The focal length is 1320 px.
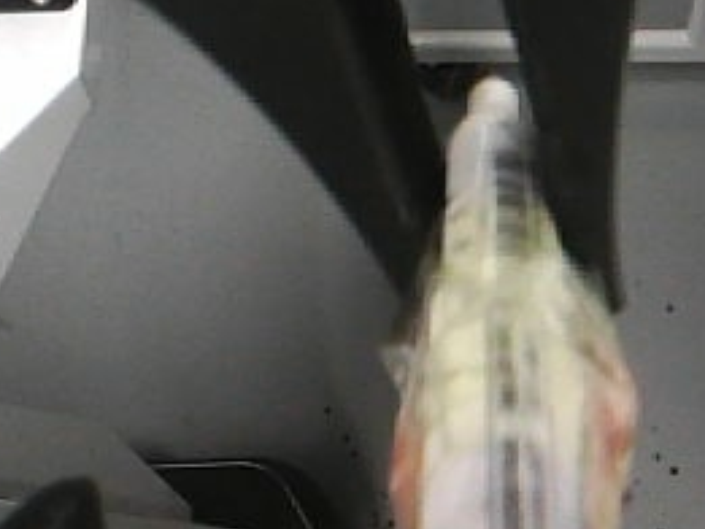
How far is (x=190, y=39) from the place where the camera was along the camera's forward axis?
0.444 ft

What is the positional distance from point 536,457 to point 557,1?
47 millimetres

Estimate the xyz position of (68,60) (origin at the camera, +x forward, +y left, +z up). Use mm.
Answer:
(472, 98, 71)

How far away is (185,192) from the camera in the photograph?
1.29 metres

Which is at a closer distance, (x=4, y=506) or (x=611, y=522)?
(x=611, y=522)

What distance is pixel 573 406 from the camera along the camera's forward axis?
0.12 meters

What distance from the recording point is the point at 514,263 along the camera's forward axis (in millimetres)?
139

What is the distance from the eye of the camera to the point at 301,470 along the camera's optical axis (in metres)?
1.12

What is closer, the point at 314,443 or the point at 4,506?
the point at 4,506

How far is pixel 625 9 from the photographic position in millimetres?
133

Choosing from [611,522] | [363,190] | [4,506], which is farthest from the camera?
[4,506]

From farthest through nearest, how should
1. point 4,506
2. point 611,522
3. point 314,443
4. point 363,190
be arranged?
point 314,443 > point 4,506 > point 363,190 > point 611,522

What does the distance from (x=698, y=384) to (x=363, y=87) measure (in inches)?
40.82

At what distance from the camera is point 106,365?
1.23 meters

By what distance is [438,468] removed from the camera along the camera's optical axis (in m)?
0.12

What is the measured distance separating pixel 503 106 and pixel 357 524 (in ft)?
3.31

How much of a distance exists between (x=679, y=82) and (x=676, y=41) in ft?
0.25

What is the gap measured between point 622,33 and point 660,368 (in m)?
1.04

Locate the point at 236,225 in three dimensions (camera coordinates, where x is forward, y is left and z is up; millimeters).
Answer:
(1272, 109, 38)

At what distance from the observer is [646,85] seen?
124.1 centimetres

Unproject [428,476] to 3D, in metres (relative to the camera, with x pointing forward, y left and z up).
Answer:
(0.120, -0.007, -0.019)

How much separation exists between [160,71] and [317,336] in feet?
1.08

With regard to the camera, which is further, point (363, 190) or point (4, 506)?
point (4, 506)
